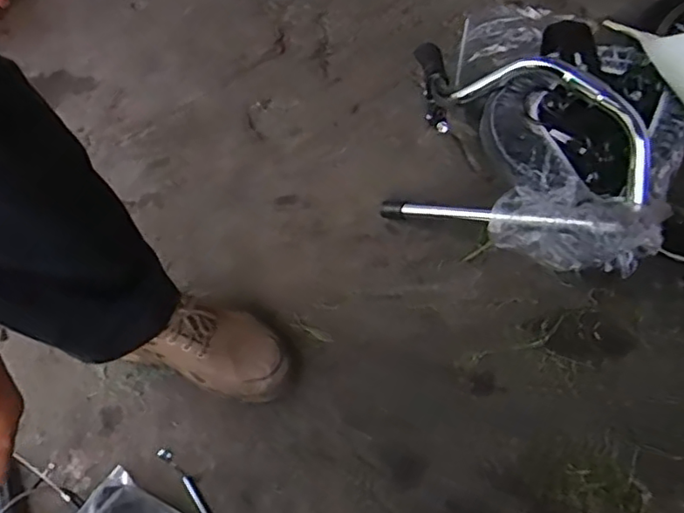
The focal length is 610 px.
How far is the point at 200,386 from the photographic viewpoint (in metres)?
0.692

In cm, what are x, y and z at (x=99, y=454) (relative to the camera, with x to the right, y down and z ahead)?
(-26.1, 21.3, 65.4)

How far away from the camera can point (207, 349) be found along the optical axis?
0.653 metres

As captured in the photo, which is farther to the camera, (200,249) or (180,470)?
(200,249)

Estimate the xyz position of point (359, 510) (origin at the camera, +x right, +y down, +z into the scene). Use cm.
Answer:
(1.8, 25.2, 60.2)

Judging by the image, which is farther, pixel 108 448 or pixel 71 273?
pixel 108 448

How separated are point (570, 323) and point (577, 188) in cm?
15.7

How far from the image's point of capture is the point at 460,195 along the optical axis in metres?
0.808

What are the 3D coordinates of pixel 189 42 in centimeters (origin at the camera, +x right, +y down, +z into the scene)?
(-30.2, -42.6, 120.7)

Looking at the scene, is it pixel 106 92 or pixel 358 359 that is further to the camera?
pixel 106 92

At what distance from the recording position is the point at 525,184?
0.688 meters

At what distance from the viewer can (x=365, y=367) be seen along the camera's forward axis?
690 mm

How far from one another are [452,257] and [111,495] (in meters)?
0.465

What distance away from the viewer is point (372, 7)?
45.61 inches

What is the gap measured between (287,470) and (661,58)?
576 mm

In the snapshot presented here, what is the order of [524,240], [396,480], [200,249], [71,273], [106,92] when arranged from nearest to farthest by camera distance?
[71,273]
[396,480]
[524,240]
[200,249]
[106,92]

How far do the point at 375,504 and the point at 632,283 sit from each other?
397 millimetres

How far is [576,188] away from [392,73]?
45.3 cm

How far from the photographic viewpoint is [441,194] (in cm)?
81.8

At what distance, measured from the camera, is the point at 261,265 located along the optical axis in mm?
804

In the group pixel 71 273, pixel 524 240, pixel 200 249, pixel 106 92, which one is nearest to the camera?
pixel 71 273

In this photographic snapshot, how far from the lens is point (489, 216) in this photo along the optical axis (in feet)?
2.324

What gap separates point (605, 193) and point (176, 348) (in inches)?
19.96
